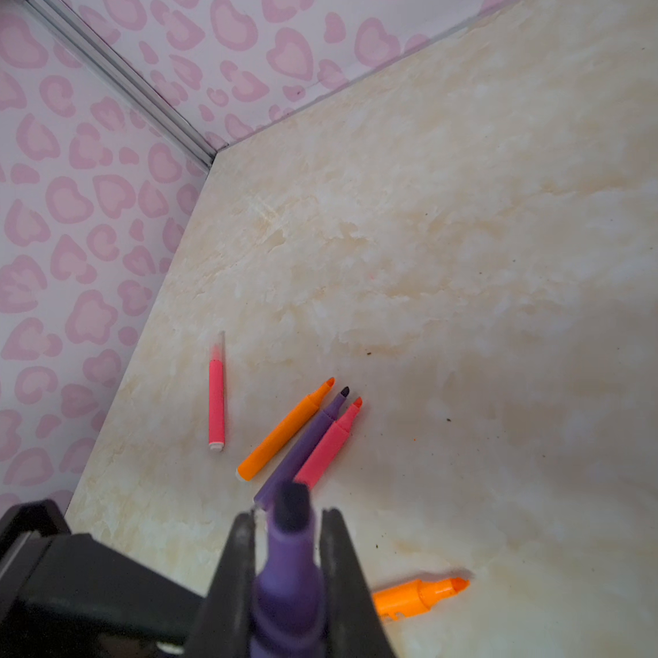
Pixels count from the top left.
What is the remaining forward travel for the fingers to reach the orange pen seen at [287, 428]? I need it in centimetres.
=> 19.7 cm
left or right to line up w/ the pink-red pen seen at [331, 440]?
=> right
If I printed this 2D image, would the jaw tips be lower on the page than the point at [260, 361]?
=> yes
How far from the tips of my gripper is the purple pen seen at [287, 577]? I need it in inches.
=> 1.0 in
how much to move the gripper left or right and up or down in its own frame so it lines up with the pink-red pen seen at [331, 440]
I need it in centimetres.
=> right 4.0 cm; down 13.0 cm
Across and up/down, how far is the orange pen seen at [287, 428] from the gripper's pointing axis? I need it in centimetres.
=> right 0.7 cm; down 14.6 cm
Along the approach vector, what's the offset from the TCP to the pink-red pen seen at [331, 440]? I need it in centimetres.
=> 16.5 cm
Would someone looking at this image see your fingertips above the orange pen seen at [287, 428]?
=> no
